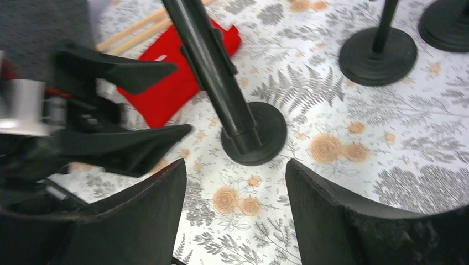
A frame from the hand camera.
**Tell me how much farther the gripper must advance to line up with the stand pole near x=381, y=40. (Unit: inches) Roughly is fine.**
10 in

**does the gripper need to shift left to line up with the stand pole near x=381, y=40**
no

